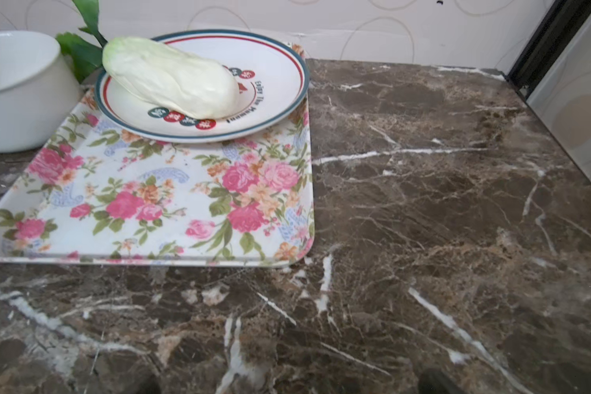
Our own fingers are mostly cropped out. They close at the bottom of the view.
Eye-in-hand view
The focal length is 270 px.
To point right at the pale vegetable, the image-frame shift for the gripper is up.
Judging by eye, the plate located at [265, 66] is 29.9 cm from the camera.
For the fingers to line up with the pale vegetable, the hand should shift 9.6 cm to the left.
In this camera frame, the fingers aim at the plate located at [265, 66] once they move up.
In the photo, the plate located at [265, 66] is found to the left of the gripper.
